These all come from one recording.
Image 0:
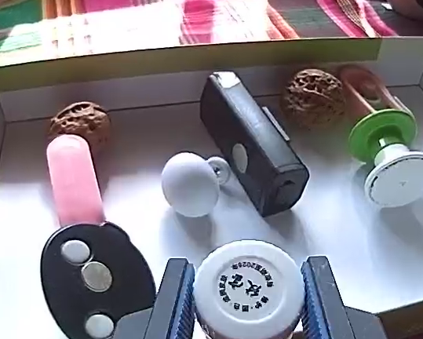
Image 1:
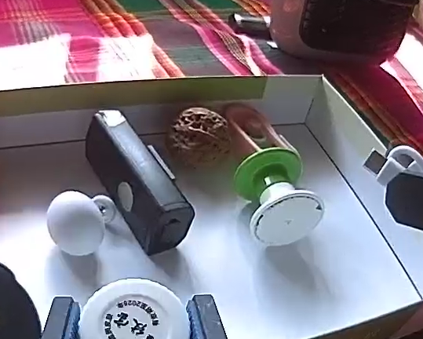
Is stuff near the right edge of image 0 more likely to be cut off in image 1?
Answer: no
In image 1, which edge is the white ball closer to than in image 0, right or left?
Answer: left
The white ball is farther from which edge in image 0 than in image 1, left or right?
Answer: left
